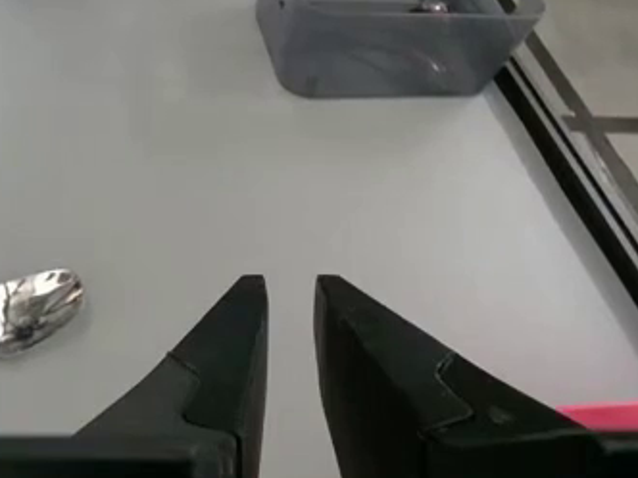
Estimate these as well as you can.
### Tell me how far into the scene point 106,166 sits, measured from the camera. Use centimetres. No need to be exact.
Maybe 38 cm.

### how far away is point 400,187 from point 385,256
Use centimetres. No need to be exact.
About 6 cm apart.

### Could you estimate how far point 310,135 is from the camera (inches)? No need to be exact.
I'd say 17 in.

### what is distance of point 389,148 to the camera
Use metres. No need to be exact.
0.45 m.

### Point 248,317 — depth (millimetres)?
Estimated at 86 mm.

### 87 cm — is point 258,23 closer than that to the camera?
yes

